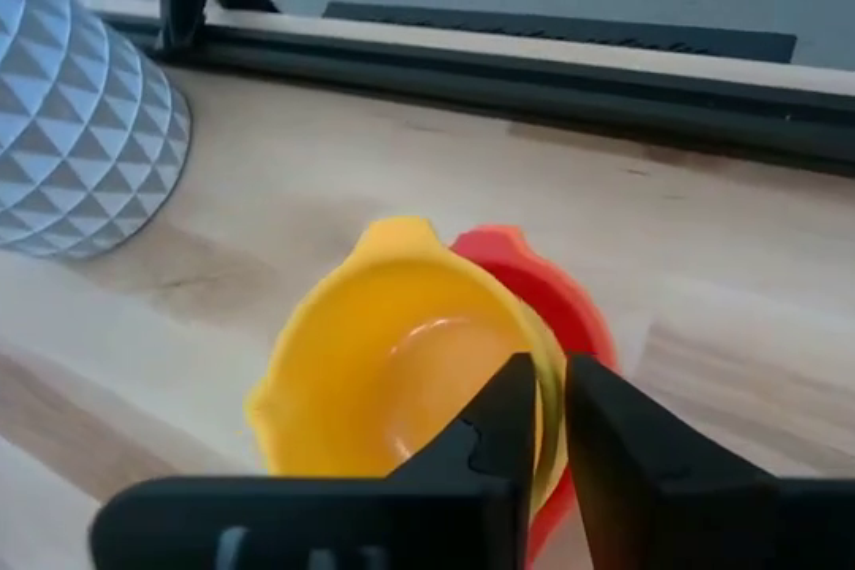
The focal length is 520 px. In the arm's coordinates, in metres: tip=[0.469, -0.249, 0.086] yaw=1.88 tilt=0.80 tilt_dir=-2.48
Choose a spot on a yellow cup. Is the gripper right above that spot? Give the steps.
Yellow cup: pixel (406, 330)
Where the gripper would land: (608, 421)
Error right in the image ≈ -0.038 m
Error up in the image ≈ 0.015 m
Image right, in the arm's axes = (cos(yaw), sin(yaw)) = (cos(1.88), sin(1.88)) = (-0.304, 0.953)
Image up, in the arm's axes = (-sin(yaw), cos(yaw)) = (-0.953, -0.304)
Move = error right * image right + error up * image up = -0.038 * (-0.304, 0.953) + 0.015 * (-0.953, -0.304) = (-0.003, -0.041) m
Goal = tip + move = (0.469, -0.249) + (-0.003, -0.041) = (0.466, -0.290) m
Length of the move = sqrt((-0.003)^2 + (-0.041)^2) = 0.041 m
Lined up (within 0.02 m)? 0.041 >= 0.02, so no
